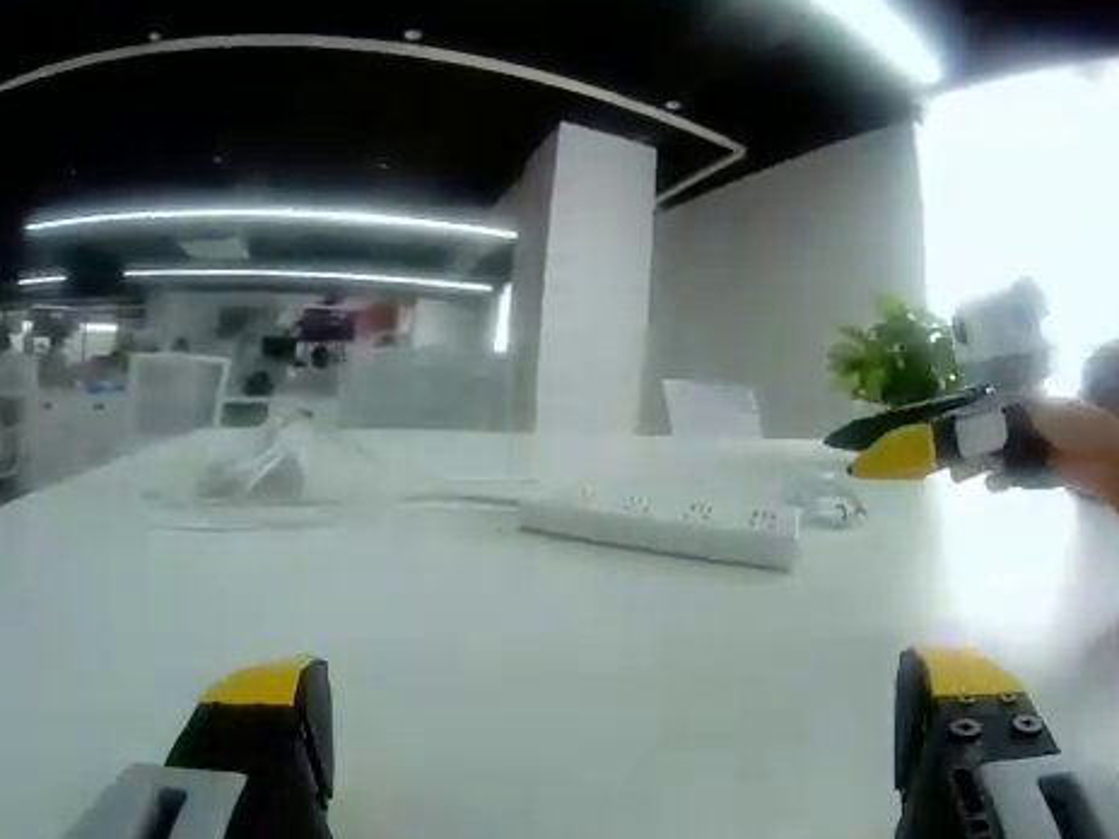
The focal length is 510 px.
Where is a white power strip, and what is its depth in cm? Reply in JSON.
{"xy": [741, 534], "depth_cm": 32.6}
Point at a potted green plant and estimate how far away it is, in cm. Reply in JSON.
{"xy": [893, 362], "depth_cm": 94.6}
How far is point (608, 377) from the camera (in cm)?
319.6
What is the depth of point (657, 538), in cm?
33.9
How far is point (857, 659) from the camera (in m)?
0.186
